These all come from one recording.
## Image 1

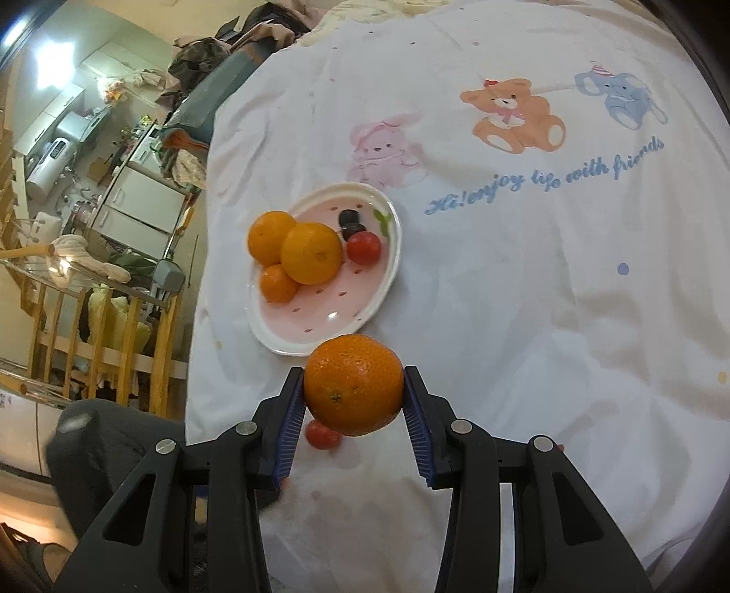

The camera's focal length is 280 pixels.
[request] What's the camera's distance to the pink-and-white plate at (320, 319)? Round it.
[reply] Close to 28 cm.
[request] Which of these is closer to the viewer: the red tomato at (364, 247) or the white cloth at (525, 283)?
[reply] The white cloth is in front.
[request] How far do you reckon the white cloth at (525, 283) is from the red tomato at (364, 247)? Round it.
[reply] Best guess: 14 cm.
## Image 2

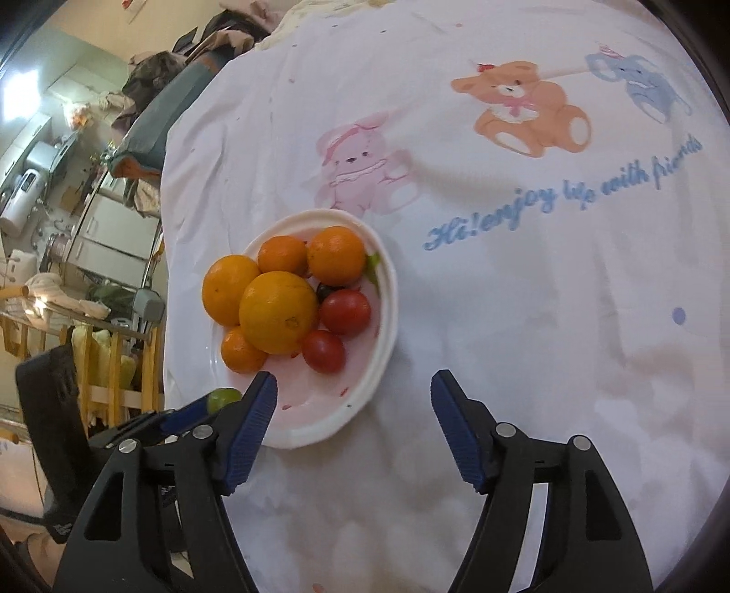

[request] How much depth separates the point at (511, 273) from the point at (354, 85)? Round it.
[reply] The point at (354, 85) is 13 cm farther back.
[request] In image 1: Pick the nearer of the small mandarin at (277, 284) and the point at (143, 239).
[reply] The small mandarin at (277, 284) sits closer.
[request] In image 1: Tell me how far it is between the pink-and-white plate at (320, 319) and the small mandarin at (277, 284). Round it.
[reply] Around 6 cm.
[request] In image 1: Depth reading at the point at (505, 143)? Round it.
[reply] The point at (505, 143) sits about 21 cm away.
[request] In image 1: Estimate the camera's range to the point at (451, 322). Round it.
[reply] It's about 21 cm away.
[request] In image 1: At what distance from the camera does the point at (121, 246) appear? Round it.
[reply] The point at (121, 246) sits about 171 cm away.
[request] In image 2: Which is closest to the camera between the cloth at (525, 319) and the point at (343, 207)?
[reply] The cloth at (525, 319) is closest.
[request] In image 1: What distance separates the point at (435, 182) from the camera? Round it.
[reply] It's about 25 cm away.
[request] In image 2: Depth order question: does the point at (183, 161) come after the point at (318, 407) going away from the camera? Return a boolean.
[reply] True
